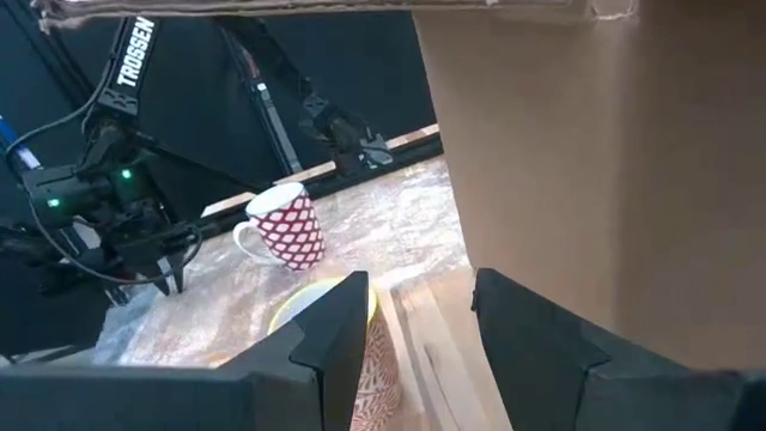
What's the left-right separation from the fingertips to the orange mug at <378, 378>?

Close to 0.017 m left.

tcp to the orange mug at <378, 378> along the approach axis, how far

Estimated 0.135 m.

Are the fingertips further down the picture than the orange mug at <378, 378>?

No.

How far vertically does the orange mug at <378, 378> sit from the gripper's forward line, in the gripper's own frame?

Go 0.157 m down.

